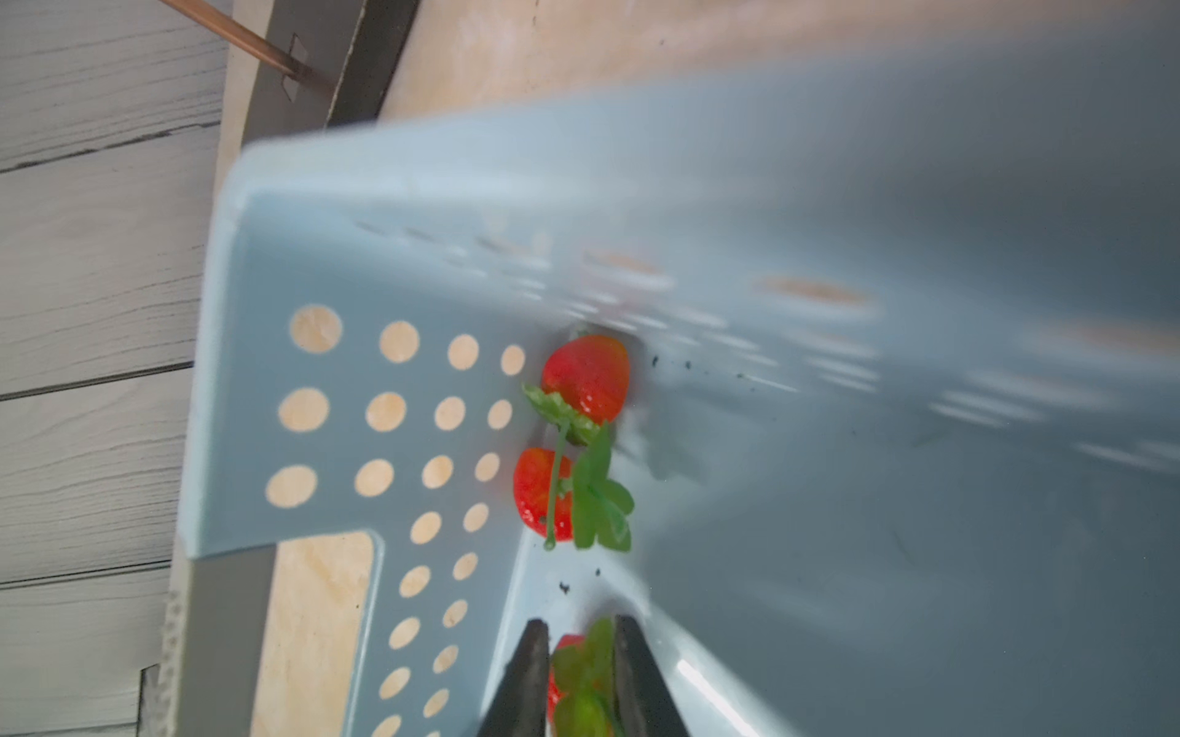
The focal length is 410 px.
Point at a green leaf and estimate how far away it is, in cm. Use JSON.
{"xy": [550, 405], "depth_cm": 11.0}
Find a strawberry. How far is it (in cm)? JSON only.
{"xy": [534, 467], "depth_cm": 11.7}
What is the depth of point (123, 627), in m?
0.46
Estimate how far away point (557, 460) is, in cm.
11.3
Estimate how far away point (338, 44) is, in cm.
18.3
